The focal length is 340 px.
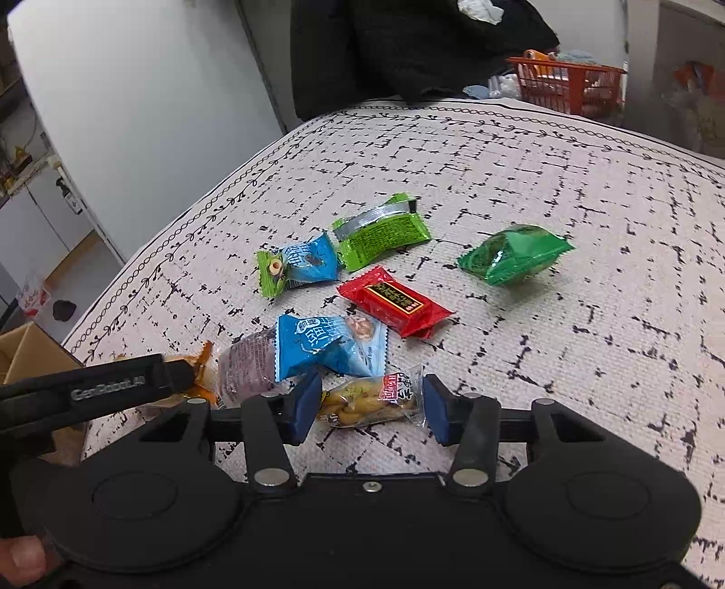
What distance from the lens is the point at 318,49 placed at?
1.288 feet

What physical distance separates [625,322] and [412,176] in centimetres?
22.1

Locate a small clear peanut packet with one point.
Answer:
[369, 399]

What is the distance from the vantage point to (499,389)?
0.15m

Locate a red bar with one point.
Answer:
(394,301)

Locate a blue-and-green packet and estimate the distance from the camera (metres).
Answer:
(295, 267), 0.227 metres

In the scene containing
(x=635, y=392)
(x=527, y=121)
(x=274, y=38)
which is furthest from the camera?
(x=274, y=38)

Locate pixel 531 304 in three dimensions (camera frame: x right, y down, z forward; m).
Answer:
(0.089, 0.004, 0.175)

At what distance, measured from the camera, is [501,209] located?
0.784ft

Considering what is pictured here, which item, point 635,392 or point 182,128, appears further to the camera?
point 182,128

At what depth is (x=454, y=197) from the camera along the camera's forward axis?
0.26 meters

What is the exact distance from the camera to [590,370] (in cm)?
13.7

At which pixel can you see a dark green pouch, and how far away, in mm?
(512, 254), 160 mm

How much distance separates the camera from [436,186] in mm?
277

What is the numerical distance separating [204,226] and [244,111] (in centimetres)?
118.7

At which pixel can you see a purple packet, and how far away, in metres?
(247, 367), 0.181 metres

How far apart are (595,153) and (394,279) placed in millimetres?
250

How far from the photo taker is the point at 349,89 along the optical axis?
43.8 cm

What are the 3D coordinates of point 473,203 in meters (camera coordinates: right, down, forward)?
(0.080, -0.075, 0.251)

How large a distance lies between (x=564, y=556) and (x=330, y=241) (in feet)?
0.78

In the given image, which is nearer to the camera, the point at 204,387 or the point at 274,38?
the point at 204,387

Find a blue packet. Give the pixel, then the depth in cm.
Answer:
(317,345), 17.6 cm

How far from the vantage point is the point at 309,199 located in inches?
12.47
